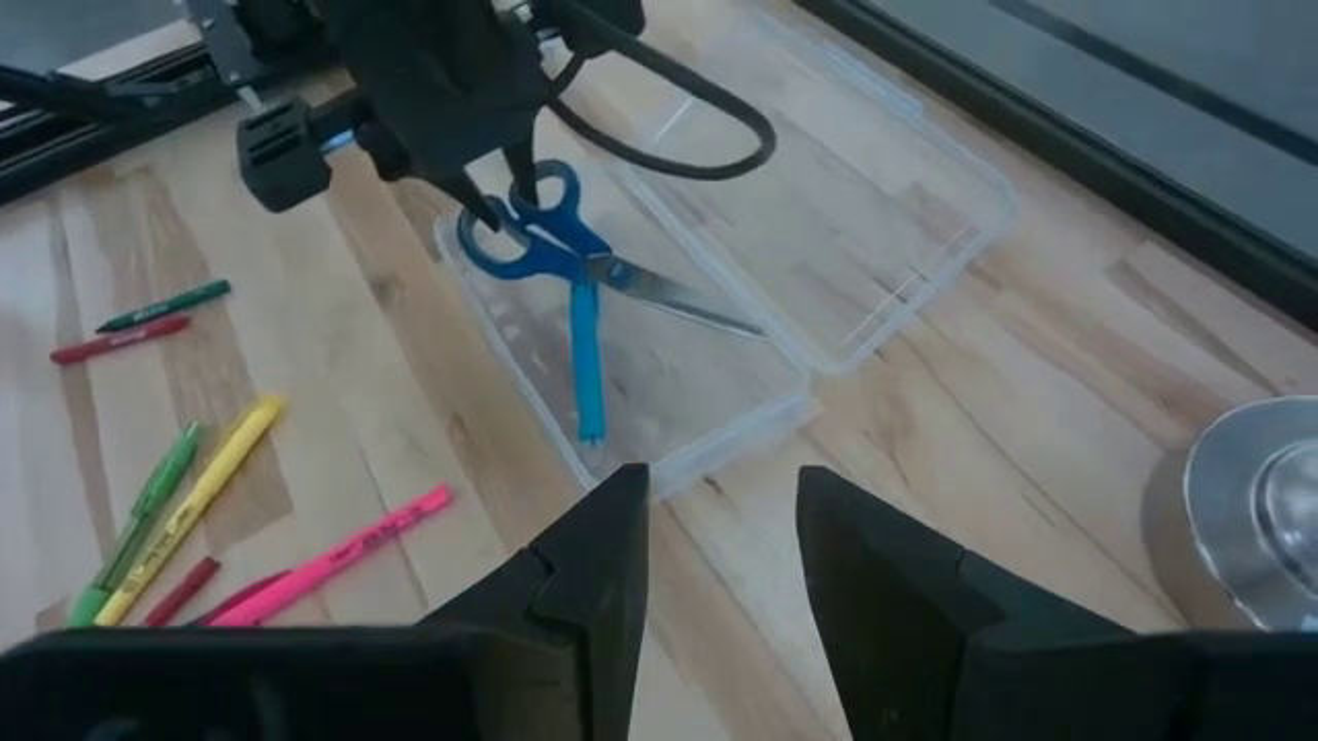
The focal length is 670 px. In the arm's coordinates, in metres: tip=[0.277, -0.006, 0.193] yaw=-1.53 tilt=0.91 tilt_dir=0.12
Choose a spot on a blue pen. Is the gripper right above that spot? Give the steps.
Blue pen: pixel (587, 371)
Going straight down, the gripper lands at: (738, 676)
Error right in the picture ≈ -0.072 m
Error up in the picture ≈ 0.151 m
Picture right, in the arm's axes = (cos(yaw), sin(yaw)) = (cos(-1.53), sin(-1.53)) = (0.041, -0.999)
Picture up, in the arm's axes = (-sin(yaw), cos(yaw)) = (0.999, 0.041)
Move = error right × picture right + error up × picture up = -0.072 × (0.041, -0.999) + 0.151 × (0.999, 0.041) = (0.148, 0.078) m
New position = tip + move = (0.277, -0.006) + (0.148, 0.078) = (0.425, 0.072) m
Distance to move = √(0.148² + 0.078²) = 0.167 m
Lined up (within 0.02 m)? 0.167 ≥ 0.02, so no
